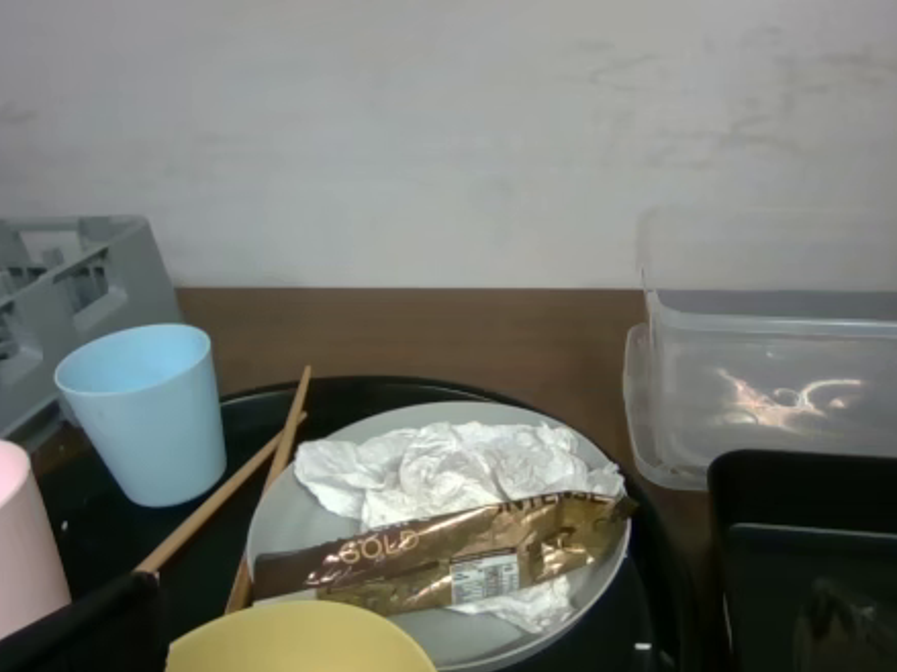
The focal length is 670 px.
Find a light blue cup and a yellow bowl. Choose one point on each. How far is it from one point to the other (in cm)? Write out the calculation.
Light blue cup: pixel (150, 407), depth: about 33.1 cm
Yellow bowl: pixel (313, 650), depth: about 24.5 cm
Gap across the image: about 13.4 cm
Depth gap = 33.1 - 24.5 = 8.6 cm
Total distance = sqrt(gap across the image^2 + depth gap^2) = sqrt(13.4^2 + 8.6^2) = 15.9 cm
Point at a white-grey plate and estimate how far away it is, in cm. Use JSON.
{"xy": [473, 644], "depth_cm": 28.3}
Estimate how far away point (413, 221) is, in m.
0.615
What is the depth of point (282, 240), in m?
0.643
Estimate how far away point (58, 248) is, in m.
0.557
